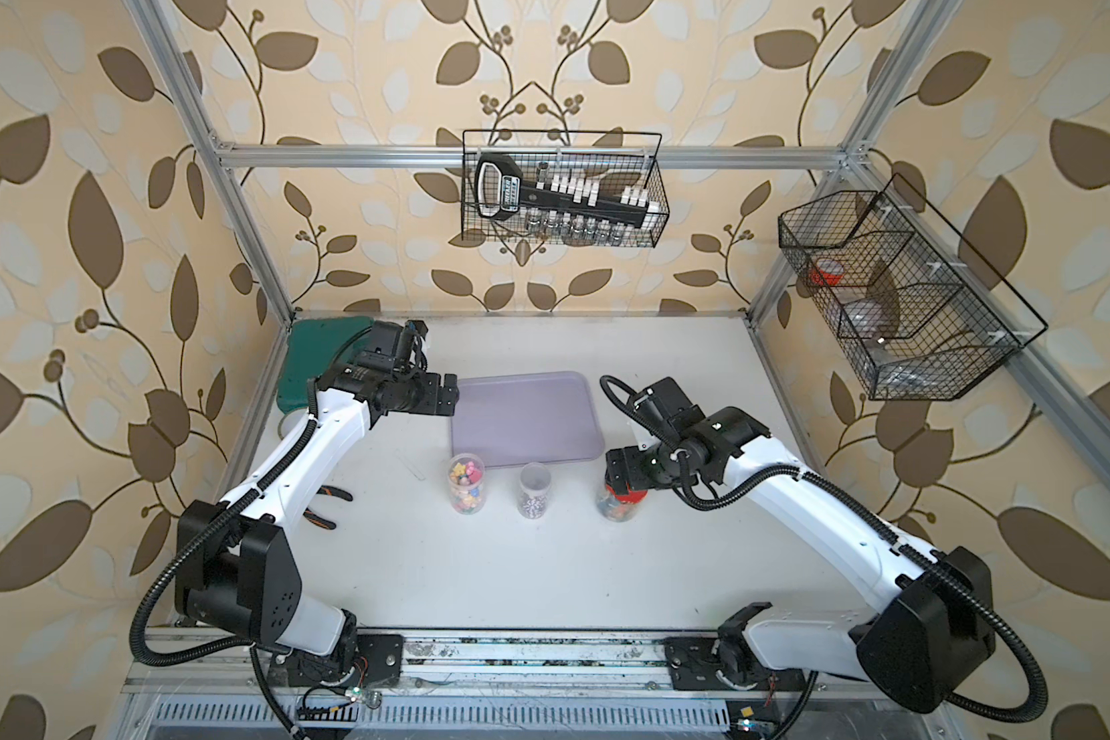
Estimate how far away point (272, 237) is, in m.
1.093
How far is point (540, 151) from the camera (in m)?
0.917
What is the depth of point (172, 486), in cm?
84.6
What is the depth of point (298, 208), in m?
1.040
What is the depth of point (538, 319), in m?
1.235
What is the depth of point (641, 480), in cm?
71.8
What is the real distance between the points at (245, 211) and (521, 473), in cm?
78.3
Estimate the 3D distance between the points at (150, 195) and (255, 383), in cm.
48.9
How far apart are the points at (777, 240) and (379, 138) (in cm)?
76.0
